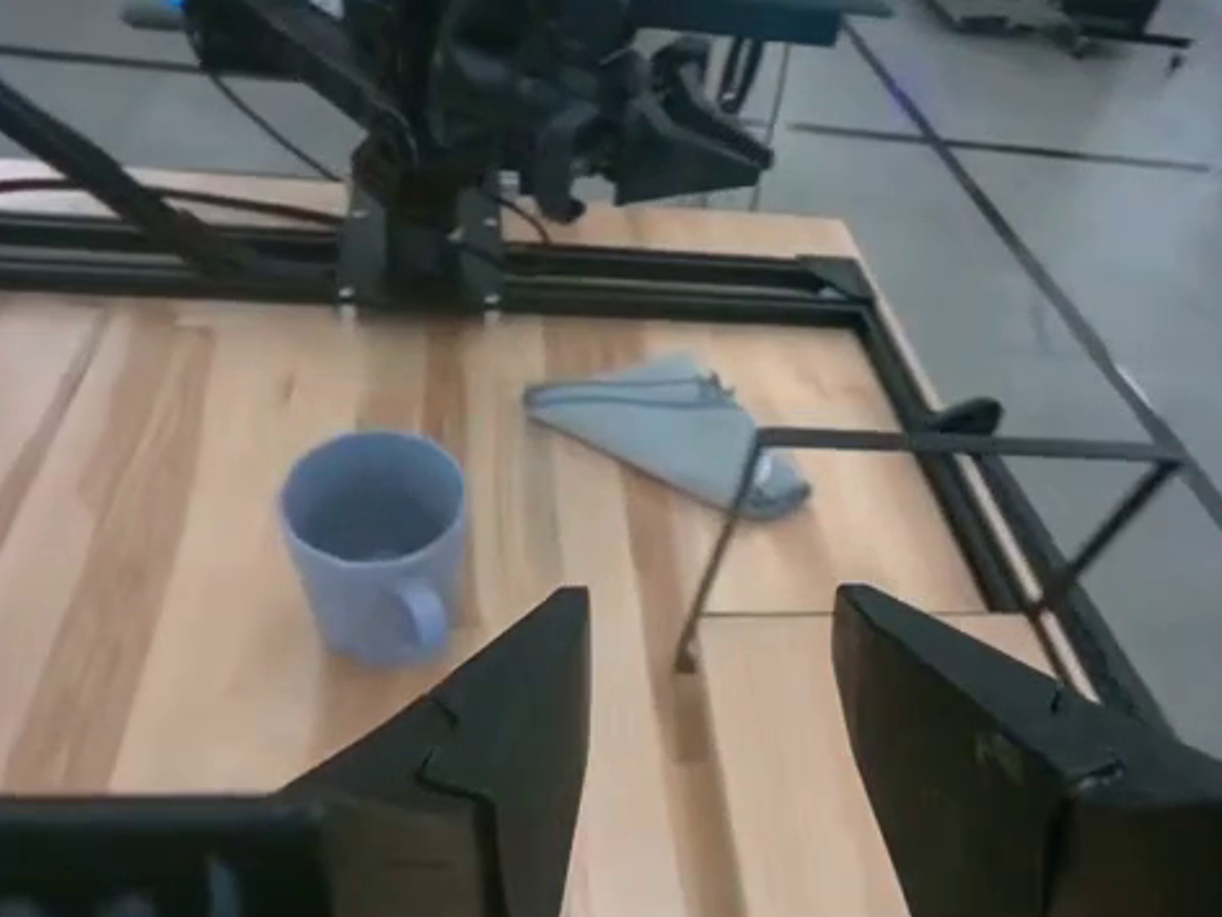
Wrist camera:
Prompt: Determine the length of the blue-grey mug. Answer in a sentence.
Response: It measures roughly 12.1 centimetres.

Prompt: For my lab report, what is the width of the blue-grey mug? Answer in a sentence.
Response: That'd be about 7.6 centimetres.

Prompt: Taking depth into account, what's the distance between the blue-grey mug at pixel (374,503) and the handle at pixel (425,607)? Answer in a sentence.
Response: It's about 8.7 centimetres.

